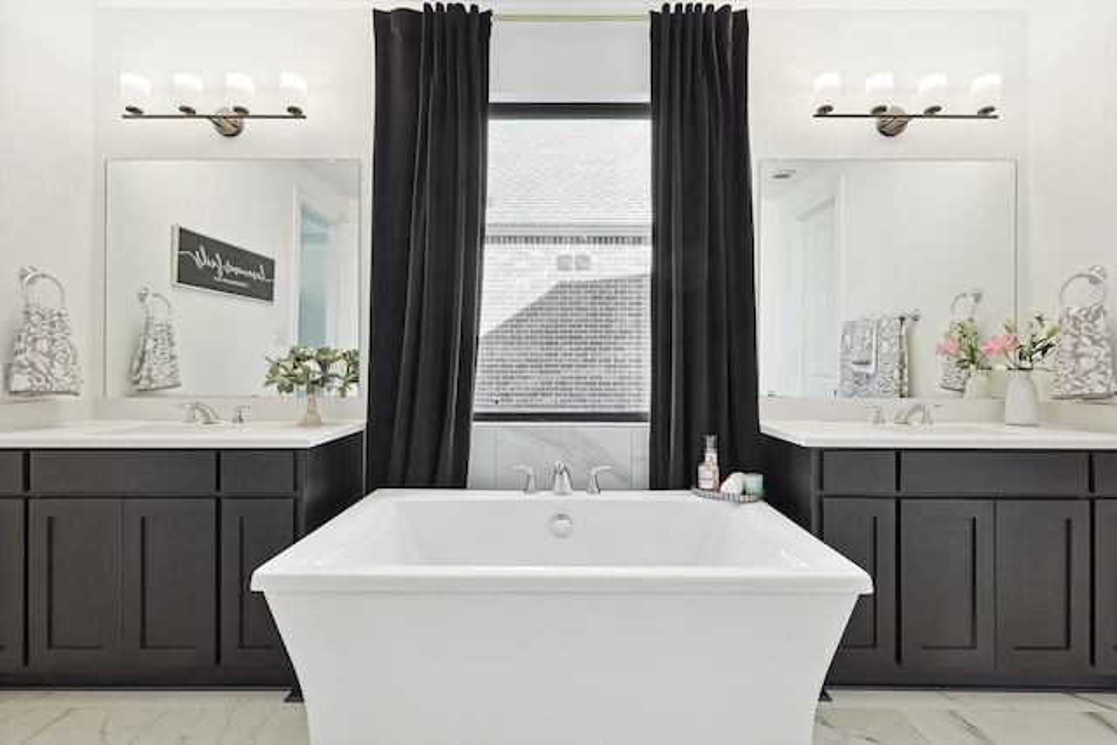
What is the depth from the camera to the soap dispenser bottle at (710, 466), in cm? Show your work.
Edges: (708, 434), (708, 491)
True size across the line of sight ≈ 21.6 cm
Size in the image = 491 - 434 = 57 px
Focal length ≈ 660 px
Depth = focal length × true size / size in the image = 660 × 21.6 / 57 = 250.1 cm
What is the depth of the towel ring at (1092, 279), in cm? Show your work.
Edges: (1059, 289), (1107, 289)
True size across the line of sight ≈ 17.9 cm
Size in the image = 1107 - 1059 = 48 px
Depth = focal length × true size / size in the image = 660 × 17.9 / 48 = 246.1 cm
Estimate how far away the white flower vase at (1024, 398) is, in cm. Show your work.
Edges: (1021, 370), (1021, 426)
True size across the line of sight ≈ 21.9 cm
Size in the image = 426 - 370 = 56 px
Depth = focal length × true size / size in the image = 660 × 21.9 / 56 = 258.1 cm
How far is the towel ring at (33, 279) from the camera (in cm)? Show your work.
Edges: (19, 279), (65, 292)
True size across the line of sight ≈ 18.0 cm
Size in the image = √((65 - 19)² + (292 - 279)²) = 48 px
Depth = focal length × true size / size in the image = 660 × 18.0 / 48 = 247.5 cm
